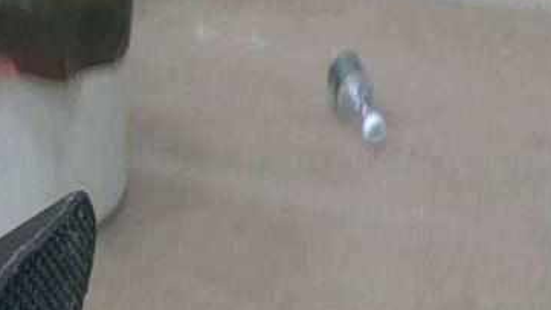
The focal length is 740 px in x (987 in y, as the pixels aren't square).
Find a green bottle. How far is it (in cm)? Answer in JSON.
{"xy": [357, 98], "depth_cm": 104.2}
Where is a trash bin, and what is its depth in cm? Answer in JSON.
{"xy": [19, 61], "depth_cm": 69.9}
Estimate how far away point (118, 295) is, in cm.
72.8
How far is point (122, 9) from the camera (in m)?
0.790
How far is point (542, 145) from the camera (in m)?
1.045
